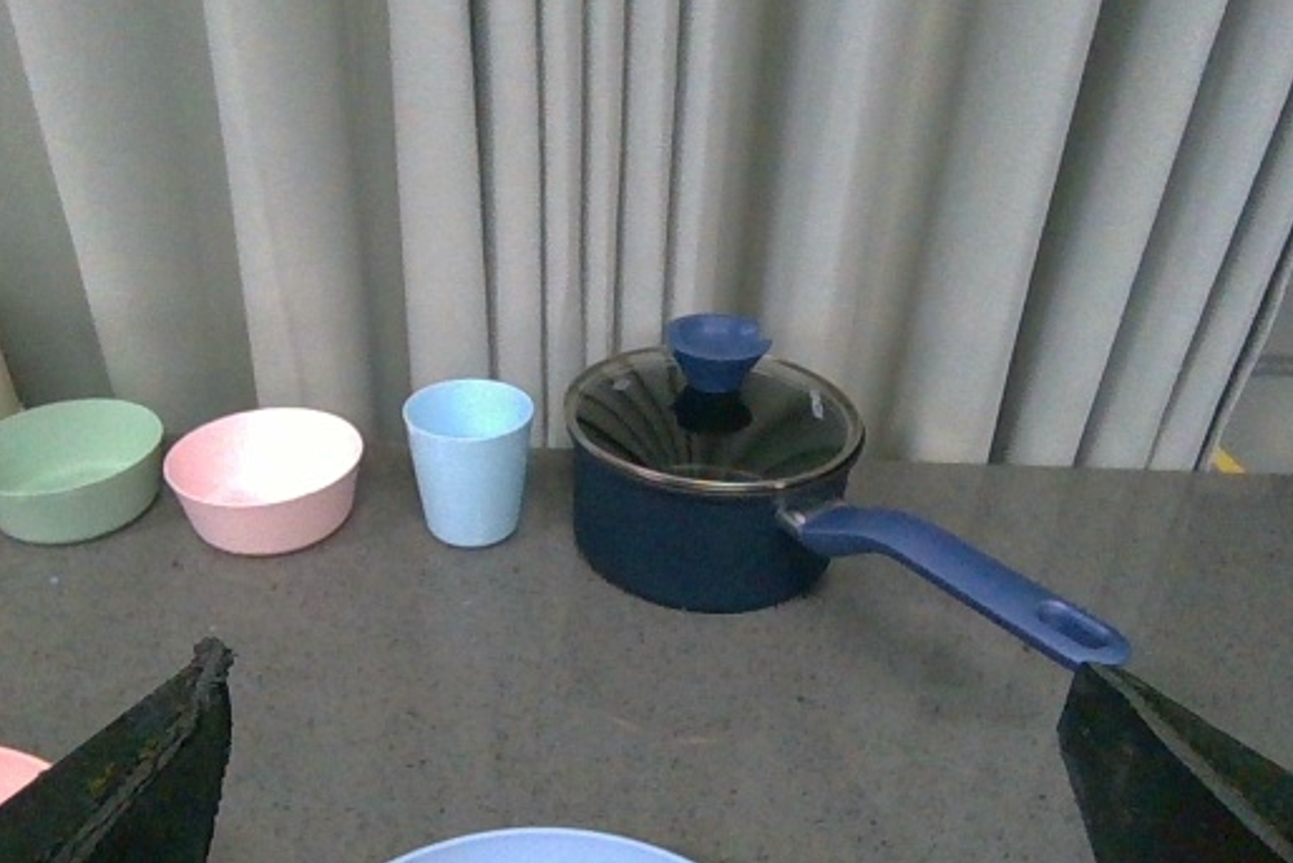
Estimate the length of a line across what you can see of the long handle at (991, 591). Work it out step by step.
Real size ~ 15.7 cm
Endpoints: (814, 511), (1128, 653)
Size in the image = sqrt((1128 - 814)**2 + (653 - 511)**2) = 345 px
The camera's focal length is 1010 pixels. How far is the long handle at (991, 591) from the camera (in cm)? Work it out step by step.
Depth = focal length * real size / size in the image = 1010 * 15.7 / 345 = 46.0 cm
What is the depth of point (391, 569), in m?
0.585
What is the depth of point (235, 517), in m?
0.568
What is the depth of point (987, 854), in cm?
41.1
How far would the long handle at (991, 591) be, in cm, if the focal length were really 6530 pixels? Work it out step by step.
Depth = focal length * real size / size in the image = 6530 * 15.7 / 345 = 297.2 cm
